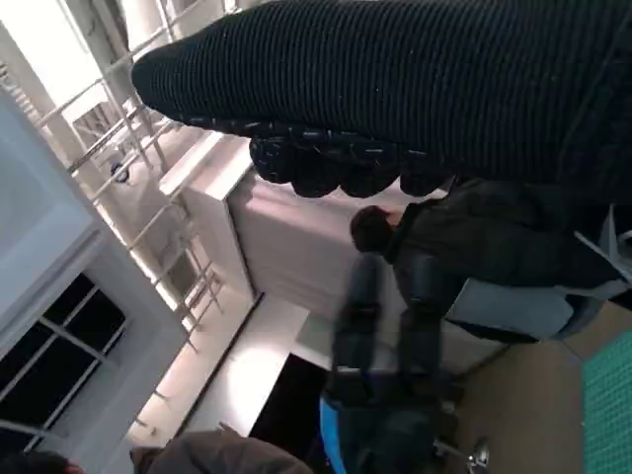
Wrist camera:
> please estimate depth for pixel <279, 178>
Its depth is about 10.1cm.
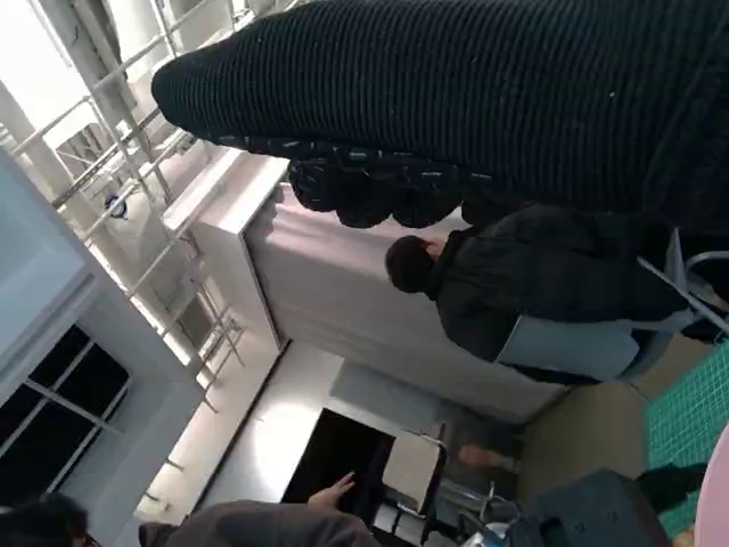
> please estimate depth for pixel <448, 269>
Its depth is about 119.7cm.
